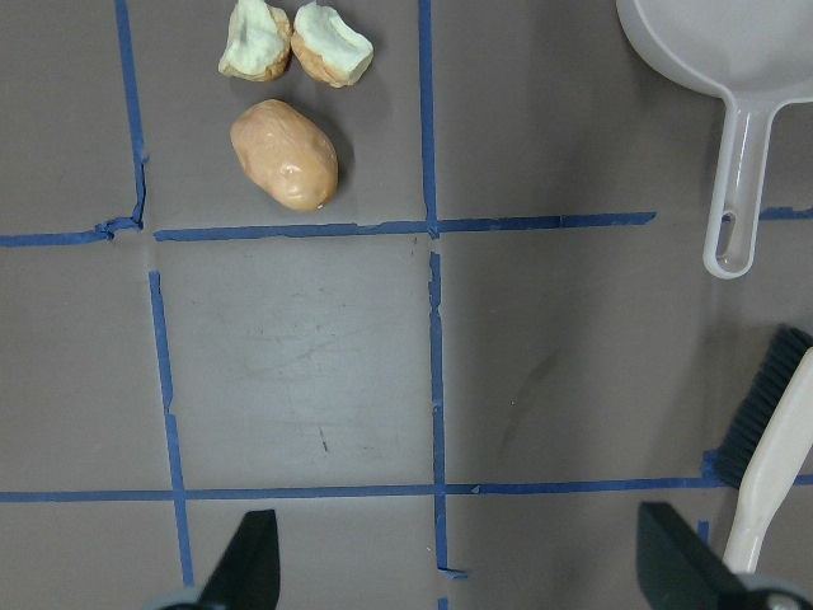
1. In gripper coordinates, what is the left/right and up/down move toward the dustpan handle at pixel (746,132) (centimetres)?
right 22.0cm / up 15.0cm
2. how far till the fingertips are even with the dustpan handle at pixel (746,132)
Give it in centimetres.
~27.0cm
